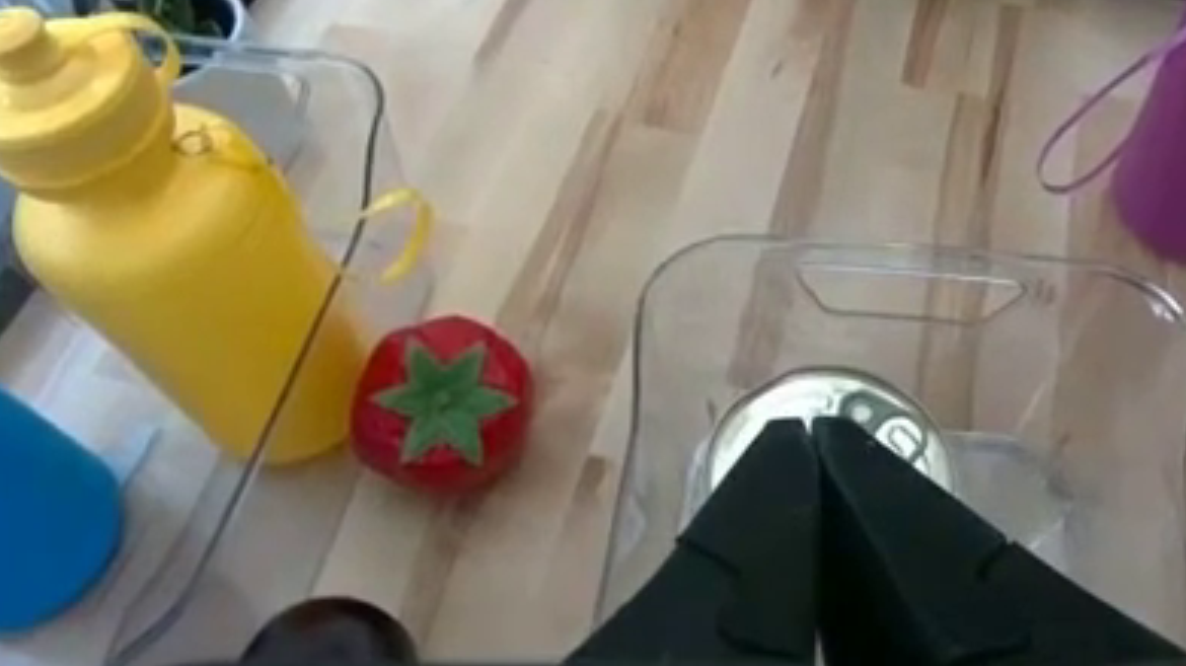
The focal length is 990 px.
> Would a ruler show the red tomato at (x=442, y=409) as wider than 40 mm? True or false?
True
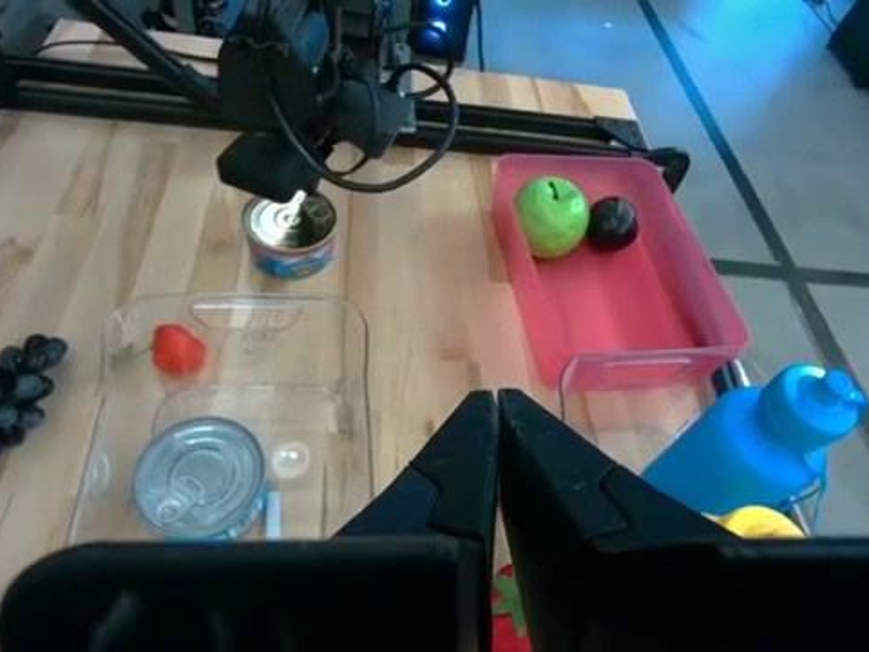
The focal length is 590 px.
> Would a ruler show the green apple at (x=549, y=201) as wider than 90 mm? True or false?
False
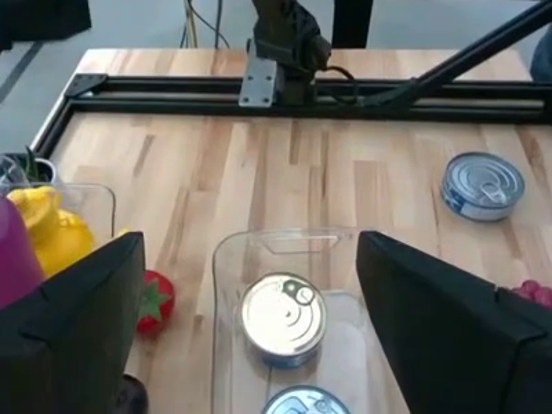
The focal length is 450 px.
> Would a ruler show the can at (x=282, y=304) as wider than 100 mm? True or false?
False
